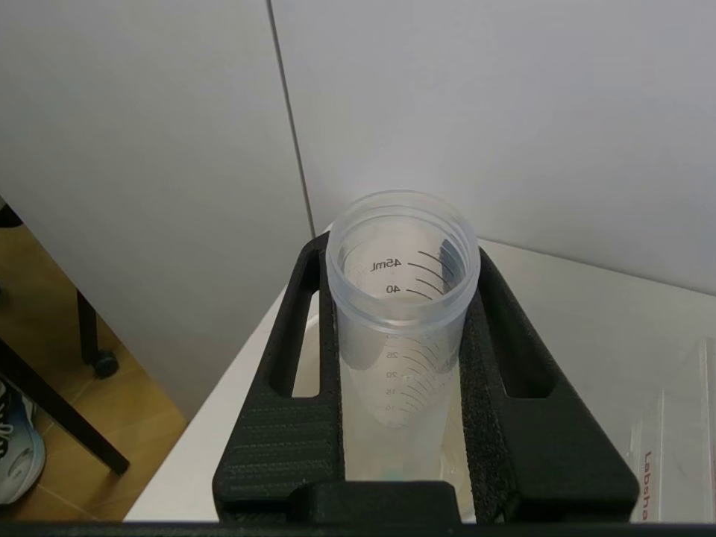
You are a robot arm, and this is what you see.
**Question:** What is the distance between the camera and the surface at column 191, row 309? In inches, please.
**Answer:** 24.4in.

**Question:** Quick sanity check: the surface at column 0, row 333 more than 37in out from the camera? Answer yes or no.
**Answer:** Yes.

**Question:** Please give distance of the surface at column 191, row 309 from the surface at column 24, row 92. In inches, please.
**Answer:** 11.9in.

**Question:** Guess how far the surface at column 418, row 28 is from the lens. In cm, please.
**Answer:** 23.6cm.

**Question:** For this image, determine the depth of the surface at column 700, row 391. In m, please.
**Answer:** 0.168m.

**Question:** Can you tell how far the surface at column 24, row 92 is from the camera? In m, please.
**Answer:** 0.411m.

